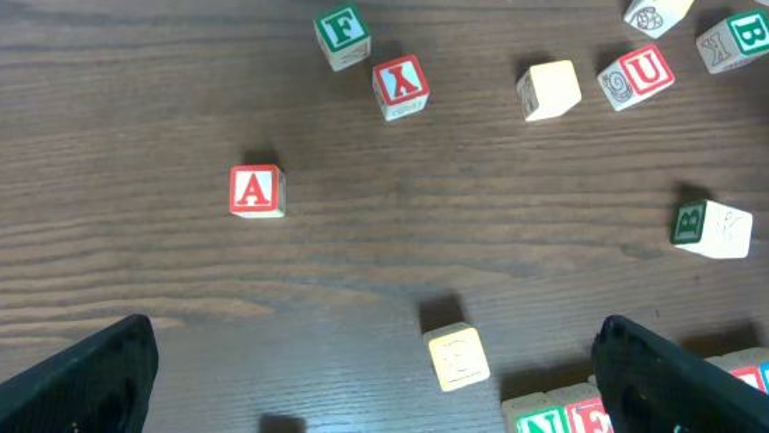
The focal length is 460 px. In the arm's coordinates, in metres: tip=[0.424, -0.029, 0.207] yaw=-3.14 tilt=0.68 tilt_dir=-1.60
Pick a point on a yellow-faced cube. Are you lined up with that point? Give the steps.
Yellow-faced cube: at (457, 358)
Going straight down, the gripper lands at: (360, 302)
Gap right in the picture ≈ 0.058 m
Gap up in the picture ≈ -0.030 m
Picture right, in the arm's axes = (cos(yaw), sin(yaw)) = (cos(-3.14), sin(-3.14)) = (-1.000, -0.002)
Picture up, in the arm's axes = (-sin(yaw), cos(yaw)) = (0.002, -1.000)
Move = gap right × picture right + gap up × picture up = 0.058 × (-1.000, -0.002) + (-0.030) × (0.002, -1.000) = (-0.058, 0.030) m
New position = tip + move = (0.424, -0.029) + (-0.058, 0.030) = (0.366, 0.001) m
Distance to move = √((-0.058)² + 0.030²) = 0.065 m
Lined up (within 0.02 m)? 0.065 ≥ 0.02, so no
